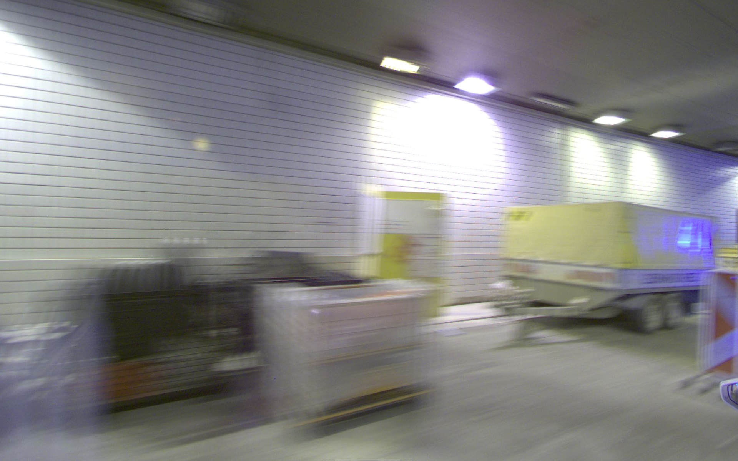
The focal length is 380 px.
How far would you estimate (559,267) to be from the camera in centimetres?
592

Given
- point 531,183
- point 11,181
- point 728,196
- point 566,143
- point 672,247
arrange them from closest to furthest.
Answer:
point 11,181 → point 672,247 → point 531,183 → point 566,143 → point 728,196

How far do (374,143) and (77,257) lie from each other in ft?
15.6

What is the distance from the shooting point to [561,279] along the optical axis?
19.3 ft

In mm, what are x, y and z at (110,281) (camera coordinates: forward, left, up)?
(3035, 2100, -372)

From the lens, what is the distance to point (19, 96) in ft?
15.0

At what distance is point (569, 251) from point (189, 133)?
5878 mm

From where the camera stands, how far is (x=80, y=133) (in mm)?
4872

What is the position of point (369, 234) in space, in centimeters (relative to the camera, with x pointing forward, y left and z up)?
(675, 5, -3)

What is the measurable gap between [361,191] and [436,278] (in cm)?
204

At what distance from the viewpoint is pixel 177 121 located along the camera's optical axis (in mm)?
5430

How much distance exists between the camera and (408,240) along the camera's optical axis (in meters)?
6.83

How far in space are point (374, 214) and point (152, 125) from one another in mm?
3620

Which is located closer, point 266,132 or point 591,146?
point 266,132

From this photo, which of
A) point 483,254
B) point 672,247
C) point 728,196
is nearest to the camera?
point 672,247

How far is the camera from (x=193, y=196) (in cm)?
553

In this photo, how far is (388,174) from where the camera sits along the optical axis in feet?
23.5

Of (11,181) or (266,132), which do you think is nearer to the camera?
(11,181)

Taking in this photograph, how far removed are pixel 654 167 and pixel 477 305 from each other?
840 cm

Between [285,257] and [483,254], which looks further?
[483,254]

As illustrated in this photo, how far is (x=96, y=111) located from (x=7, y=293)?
7.79ft

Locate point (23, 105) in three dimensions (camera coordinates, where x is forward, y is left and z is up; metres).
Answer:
(4.58, 4.22, 1.49)

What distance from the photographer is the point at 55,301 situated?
4683 mm
